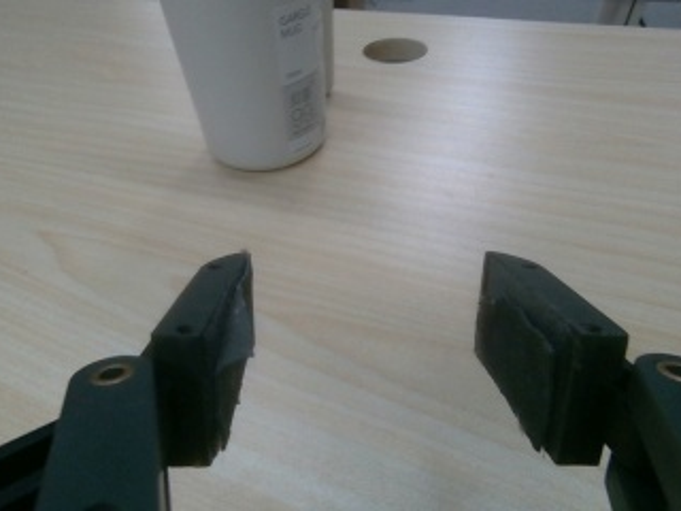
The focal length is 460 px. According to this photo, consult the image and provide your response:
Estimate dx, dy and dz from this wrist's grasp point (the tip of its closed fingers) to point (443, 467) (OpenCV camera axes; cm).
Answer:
(2.6, 5.6, 2.8)

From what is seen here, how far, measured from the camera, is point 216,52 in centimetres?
19.9

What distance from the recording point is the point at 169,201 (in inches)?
9.32

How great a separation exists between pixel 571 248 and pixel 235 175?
0.550ft

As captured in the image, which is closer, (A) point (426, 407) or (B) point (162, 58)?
(A) point (426, 407)

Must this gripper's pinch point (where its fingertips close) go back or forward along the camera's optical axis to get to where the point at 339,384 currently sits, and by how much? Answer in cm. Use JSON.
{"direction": "forward", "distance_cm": 4.9}

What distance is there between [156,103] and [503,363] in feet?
0.993

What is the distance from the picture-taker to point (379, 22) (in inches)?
15.36

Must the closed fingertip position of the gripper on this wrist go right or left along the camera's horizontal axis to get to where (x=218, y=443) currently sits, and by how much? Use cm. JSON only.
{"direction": "left", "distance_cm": 2.5}

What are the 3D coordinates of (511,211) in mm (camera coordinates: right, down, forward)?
(79, -20, 216)

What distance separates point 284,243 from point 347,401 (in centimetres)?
8.2

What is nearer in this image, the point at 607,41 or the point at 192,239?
the point at 192,239

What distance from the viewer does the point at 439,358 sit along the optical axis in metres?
0.166

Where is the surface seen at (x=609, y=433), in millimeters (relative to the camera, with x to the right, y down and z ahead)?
(41, 27, 72)

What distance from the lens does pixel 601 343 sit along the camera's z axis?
0.069 metres

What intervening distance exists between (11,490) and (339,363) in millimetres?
116

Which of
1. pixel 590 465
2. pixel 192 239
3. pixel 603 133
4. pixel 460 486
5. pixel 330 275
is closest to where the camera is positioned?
pixel 590 465

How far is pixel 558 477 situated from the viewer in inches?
5.41

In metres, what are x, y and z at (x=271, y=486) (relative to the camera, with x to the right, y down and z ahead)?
(-0.021, 0.070, 0.139)

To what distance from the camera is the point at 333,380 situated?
16.2 cm

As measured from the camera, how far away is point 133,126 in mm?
294

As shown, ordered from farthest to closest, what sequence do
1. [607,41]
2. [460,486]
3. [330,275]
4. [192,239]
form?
[607,41] > [192,239] > [330,275] > [460,486]

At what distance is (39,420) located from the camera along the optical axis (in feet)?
0.513

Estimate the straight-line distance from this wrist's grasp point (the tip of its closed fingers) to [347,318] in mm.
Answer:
69

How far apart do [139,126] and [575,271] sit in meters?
0.263

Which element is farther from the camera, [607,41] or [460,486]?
[607,41]

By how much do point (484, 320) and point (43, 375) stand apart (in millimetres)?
162
